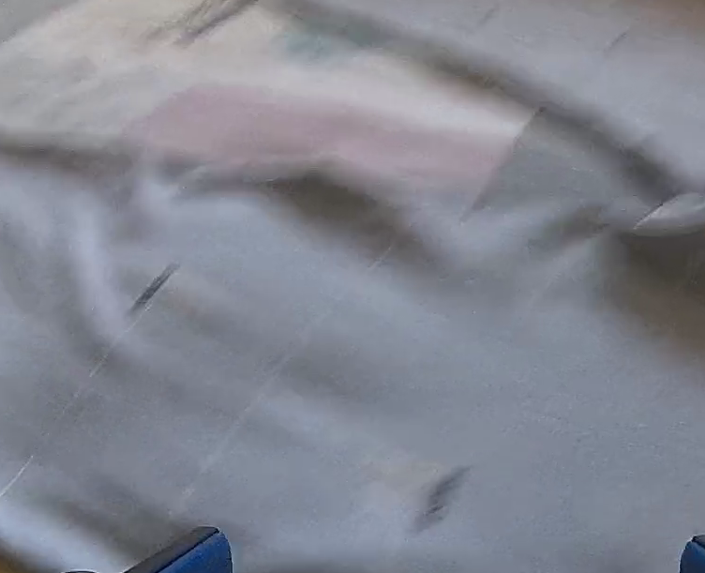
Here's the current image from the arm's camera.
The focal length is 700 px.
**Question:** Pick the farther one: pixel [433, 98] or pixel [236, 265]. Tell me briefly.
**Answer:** Farther: pixel [433, 98]

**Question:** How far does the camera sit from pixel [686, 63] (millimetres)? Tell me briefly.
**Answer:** 389 mm.

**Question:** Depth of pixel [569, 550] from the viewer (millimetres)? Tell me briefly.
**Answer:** It's about 160 mm away.

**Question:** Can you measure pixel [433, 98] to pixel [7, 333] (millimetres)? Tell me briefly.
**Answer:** The distance is about 225 mm.

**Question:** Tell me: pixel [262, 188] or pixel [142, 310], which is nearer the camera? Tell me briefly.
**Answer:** Pixel [142, 310] is closest.

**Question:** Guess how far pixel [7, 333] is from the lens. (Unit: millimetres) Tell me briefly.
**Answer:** About 223 mm.

